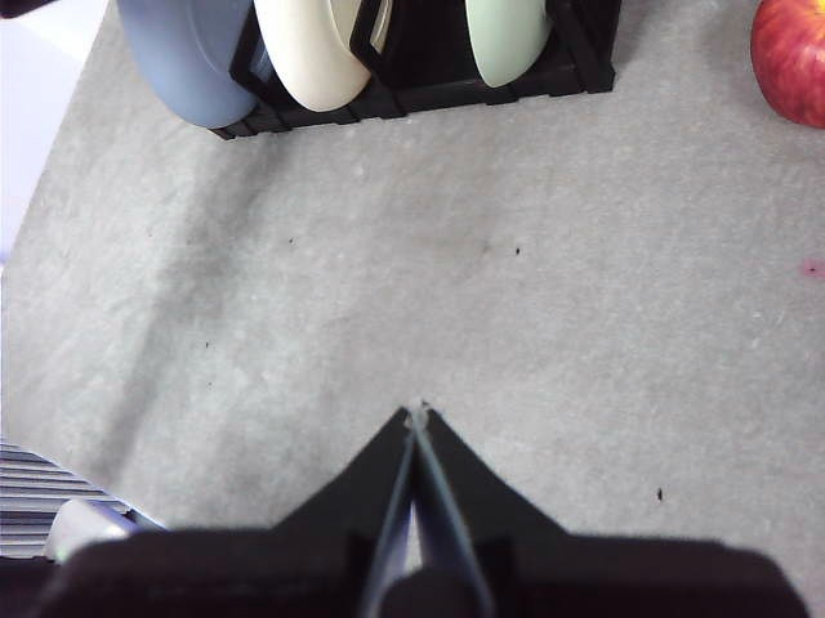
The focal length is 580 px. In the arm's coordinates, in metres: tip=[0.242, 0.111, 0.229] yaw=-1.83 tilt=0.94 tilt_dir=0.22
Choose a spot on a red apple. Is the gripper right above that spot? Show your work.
Red apple: at (789, 26)
Where the gripper would land: (651, 521)
Gap right in the picture ≈ 0.108 m
Gap up in the picture ≈ 0.201 m
Picture right, in the arm's axes = (cos(yaw), sin(yaw)) = (cos(-1.83), sin(-1.83)) = (-0.256, -0.967)
Picture up, in the arm's axes = (-sin(yaw), cos(yaw)) = (0.967, -0.256)
Move = gap right * picture right + gap up * picture up = 0.108 * (-0.256, -0.967) + 0.201 * (0.967, -0.256) = (0.167, -0.156) m
Goal = tip + move = (0.242, 0.111) + (0.167, -0.156) = (0.409, -0.045) m
Distance to move = sqrt(0.167^2 + (-0.156)^2) = 0.229 m
Lined up (within 0.02 m)? 0.229 >= 0.02, so no
